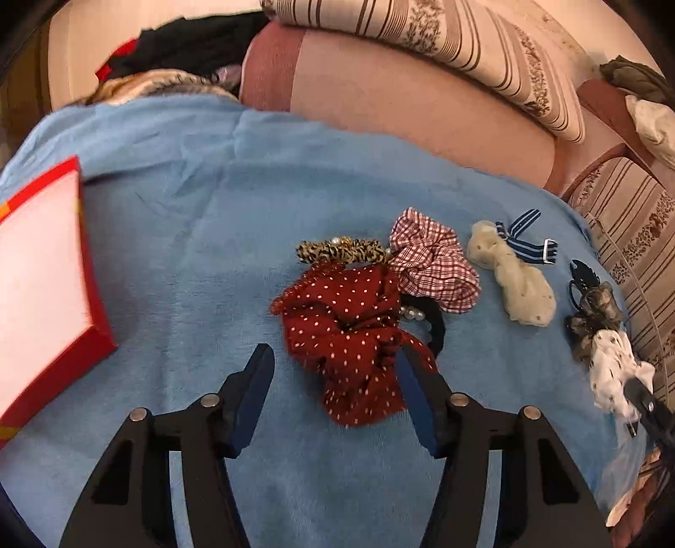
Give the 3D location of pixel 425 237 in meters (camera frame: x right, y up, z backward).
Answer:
(0.070, 0.035, -0.192)

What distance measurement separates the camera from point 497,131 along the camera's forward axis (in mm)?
393

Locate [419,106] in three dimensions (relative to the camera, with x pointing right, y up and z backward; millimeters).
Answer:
(150, 317, -371)

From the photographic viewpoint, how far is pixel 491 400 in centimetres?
15.8

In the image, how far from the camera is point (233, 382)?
0.270ft

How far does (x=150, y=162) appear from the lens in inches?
8.14

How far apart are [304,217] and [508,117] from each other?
51.2 centimetres

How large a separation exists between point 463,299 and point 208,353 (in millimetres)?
177

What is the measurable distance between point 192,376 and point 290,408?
0.059 meters

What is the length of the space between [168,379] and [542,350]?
323 mm

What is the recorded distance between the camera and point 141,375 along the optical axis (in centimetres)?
11.0

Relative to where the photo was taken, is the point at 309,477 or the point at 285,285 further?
the point at 285,285

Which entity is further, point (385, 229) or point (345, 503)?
point (385, 229)

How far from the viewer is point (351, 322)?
0.142 meters

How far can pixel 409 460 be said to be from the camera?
0.125 meters

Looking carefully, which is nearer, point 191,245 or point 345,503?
point 345,503

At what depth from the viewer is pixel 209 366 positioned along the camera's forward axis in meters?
0.130
